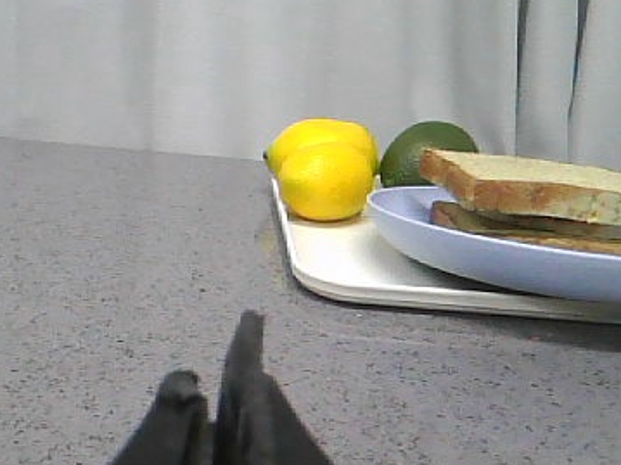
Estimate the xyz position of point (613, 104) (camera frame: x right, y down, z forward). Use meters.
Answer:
(0.278, -0.118, 0.824)

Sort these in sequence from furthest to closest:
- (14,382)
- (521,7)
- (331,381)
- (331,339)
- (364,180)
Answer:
(521,7)
(364,180)
(331,339)
(331,381)
(14,382)

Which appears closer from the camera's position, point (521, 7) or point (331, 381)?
point (331, 381)

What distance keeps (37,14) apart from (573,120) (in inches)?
19.71

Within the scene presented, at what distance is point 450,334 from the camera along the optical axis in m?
0.445

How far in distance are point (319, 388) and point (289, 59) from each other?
46.5cm

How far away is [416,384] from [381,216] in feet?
0.457

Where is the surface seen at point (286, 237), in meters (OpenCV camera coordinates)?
(-0.015, 0.003, 0.534)

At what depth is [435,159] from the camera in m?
0.558

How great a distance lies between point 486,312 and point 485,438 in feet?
0.449

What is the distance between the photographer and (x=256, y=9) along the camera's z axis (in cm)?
75.4

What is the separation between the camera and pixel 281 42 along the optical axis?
0.767 m

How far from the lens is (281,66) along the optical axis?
77.5 centimetres

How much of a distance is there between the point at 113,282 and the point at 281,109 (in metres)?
0.369

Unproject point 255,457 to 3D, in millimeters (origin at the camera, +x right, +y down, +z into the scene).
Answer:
(-6, 25, 94)

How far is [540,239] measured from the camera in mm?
499

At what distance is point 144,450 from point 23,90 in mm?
710

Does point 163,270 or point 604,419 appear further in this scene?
point 163,270

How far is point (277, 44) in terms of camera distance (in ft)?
2.518

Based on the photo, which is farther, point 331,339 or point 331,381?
point 331,339

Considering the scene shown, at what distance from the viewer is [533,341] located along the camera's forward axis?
452 millimetres

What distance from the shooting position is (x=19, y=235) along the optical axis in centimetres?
51.1

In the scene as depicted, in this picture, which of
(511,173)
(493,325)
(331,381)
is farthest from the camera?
(511,173)
